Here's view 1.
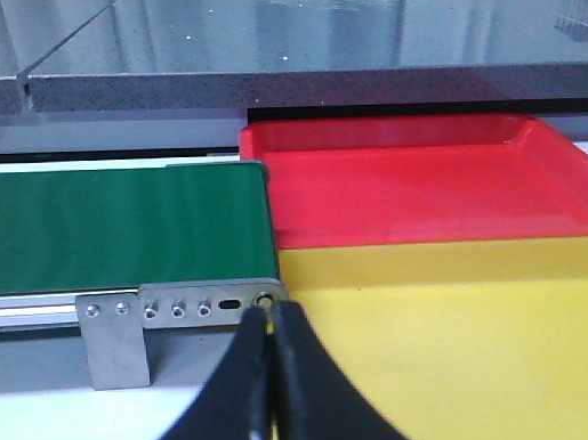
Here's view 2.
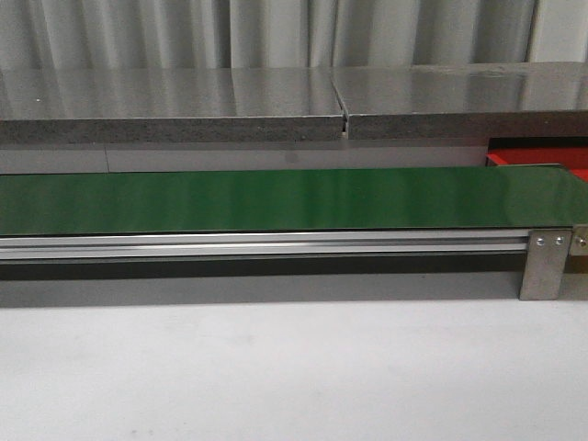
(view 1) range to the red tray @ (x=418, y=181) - 56.0 centimeters
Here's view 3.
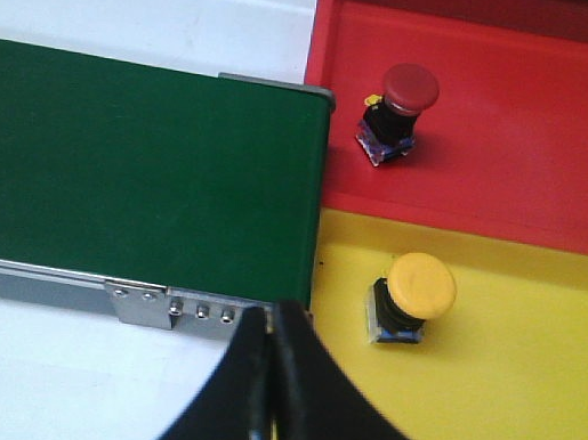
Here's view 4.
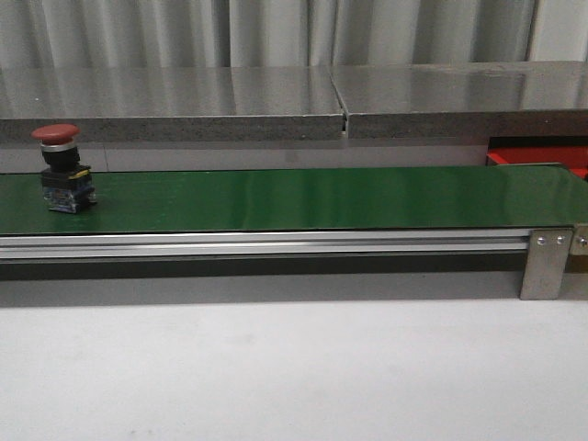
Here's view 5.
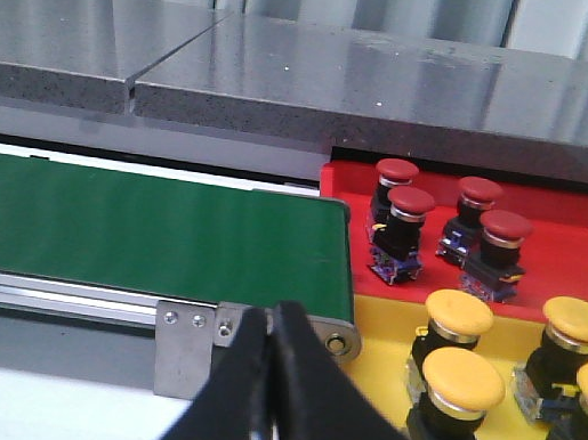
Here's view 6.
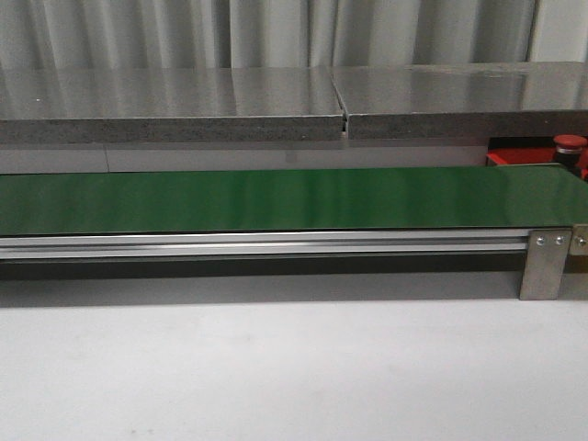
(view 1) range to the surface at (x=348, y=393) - 8.1 centimeters
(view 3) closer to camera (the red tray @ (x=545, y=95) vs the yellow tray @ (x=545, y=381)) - the yellow tray
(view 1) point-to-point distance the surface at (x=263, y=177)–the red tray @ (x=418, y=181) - 20.3 centimeters
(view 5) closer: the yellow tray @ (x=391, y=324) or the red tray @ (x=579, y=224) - the yellow tray
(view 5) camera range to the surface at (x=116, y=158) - 63.6 centimeters
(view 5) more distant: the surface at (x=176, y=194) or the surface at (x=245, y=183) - the surface at (x=245, y=183)
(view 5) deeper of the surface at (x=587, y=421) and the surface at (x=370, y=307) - the surface at (x=370, y=307)
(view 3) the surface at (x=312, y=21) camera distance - 49.6 centimeters
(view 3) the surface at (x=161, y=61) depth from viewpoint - 45.4 centimeters
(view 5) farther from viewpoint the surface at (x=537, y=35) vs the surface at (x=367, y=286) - the surface at (x=537, y=35)
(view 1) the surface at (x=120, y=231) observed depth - 35.0 centimeters
